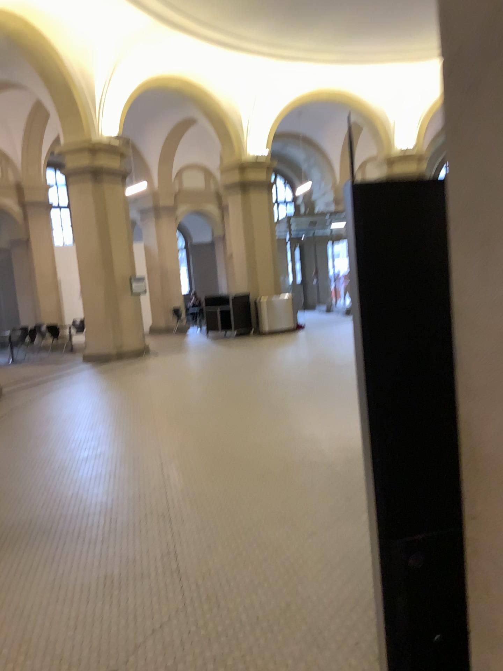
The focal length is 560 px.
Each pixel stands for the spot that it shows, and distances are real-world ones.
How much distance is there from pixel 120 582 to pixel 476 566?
2.31m

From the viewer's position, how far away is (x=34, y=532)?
3.65 meters

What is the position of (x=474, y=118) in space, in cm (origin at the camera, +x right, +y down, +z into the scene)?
(39, -38, 98)

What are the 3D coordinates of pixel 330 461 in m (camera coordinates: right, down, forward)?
(0.64, 1.05, 4.58)

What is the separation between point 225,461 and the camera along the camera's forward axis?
4.75 metres

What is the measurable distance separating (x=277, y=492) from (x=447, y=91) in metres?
3.31

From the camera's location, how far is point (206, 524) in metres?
3.55

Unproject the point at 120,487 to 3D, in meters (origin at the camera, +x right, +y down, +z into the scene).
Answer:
(-1.02, 1.19, 4.32)

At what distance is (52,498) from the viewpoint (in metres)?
4.21

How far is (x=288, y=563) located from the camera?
298 cm

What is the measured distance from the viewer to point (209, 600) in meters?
2.70

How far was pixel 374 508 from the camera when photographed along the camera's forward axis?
1.80 m

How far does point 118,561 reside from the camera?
10.4 ft

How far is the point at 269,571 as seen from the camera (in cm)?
291
